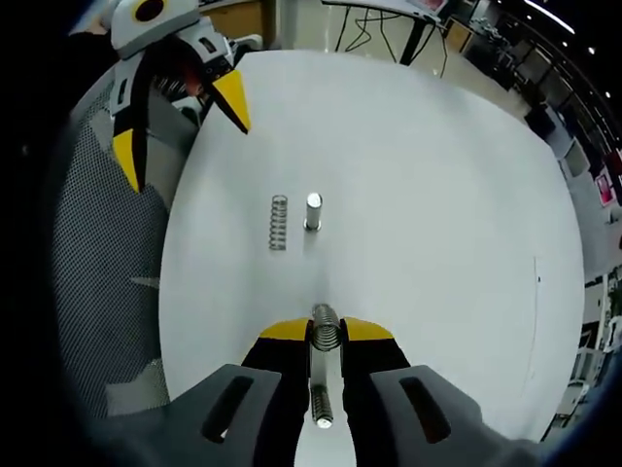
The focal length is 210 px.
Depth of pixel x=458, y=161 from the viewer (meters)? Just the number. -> 0.249
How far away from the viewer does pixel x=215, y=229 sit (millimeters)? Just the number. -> 195
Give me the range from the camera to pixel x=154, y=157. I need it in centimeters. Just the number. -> 19.0
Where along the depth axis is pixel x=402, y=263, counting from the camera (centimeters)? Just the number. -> 19.6
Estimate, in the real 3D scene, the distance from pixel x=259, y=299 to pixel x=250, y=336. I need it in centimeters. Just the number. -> 3.7
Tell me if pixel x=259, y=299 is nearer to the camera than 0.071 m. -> No.
